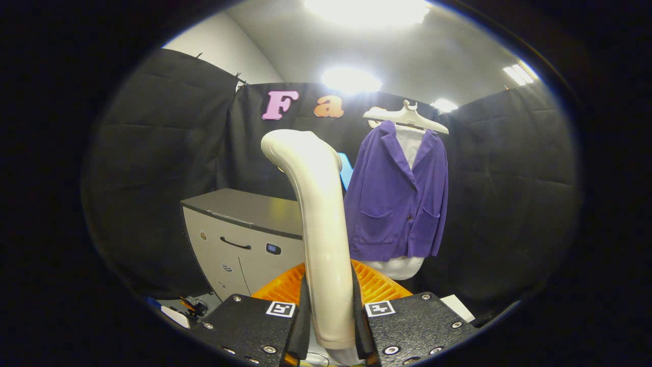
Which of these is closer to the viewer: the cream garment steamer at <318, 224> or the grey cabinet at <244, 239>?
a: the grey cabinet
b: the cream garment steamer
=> b
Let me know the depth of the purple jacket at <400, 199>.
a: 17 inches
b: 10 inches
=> a
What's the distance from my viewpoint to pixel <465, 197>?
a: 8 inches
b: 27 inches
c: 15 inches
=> b
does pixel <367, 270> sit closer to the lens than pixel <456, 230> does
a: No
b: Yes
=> b
